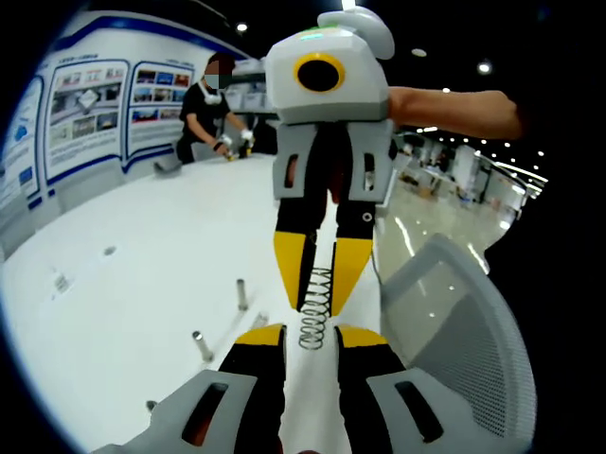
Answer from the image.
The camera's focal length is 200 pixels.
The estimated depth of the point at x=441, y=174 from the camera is 4.764 m.
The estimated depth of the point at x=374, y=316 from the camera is 0.307 m.
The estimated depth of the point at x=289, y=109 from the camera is 0.112 m.
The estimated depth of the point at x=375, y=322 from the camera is 0.295 m.
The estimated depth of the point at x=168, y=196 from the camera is 0.630 m.
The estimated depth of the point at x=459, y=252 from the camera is 0.247 m.
